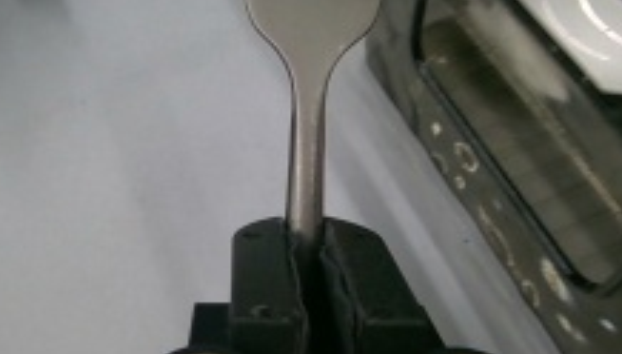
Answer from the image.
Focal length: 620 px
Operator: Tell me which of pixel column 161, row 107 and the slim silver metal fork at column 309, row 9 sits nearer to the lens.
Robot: The slim silver metal fork at column 309, row 9
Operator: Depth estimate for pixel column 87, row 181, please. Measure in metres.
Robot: 0.207 metres
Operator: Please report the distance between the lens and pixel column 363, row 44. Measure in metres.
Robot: 0.230 metres
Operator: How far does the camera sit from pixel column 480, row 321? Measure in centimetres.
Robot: 17.6 centimetres
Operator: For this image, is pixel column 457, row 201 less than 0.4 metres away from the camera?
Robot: Yes
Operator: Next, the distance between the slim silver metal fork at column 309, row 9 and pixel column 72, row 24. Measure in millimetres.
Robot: 179 millimetres
